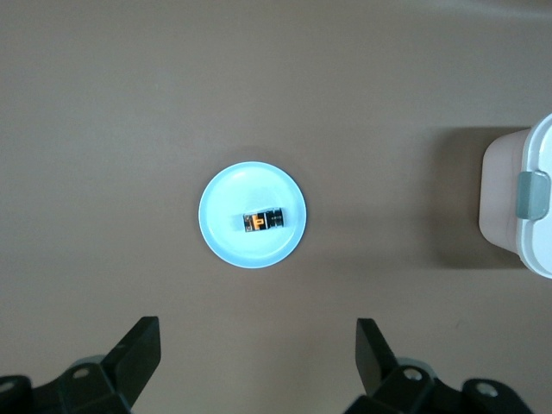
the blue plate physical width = 7.4 in.
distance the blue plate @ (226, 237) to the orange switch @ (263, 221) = 3.2 in.
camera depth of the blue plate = 23.5 in.
